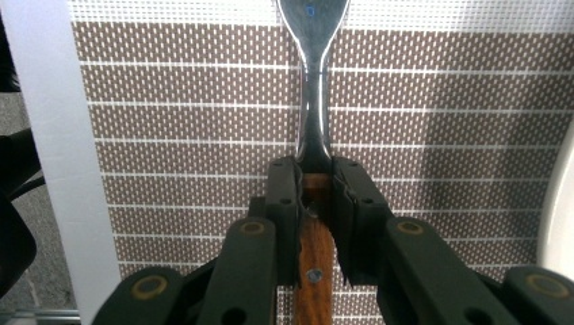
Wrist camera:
the fork at (314, 87) depth (from camera) (centimeters):
8.9
measured depth of the brown striped placemat at (168, 122) (centimeters):
10.1
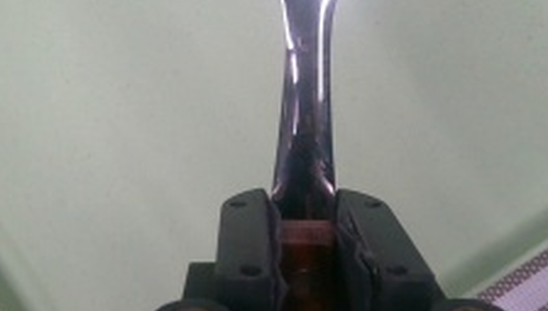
the fork at (314, 55) depth (from camera) (centimeters):
9.6
measured depth of the point at (194, 35) (centimeters):
20.4
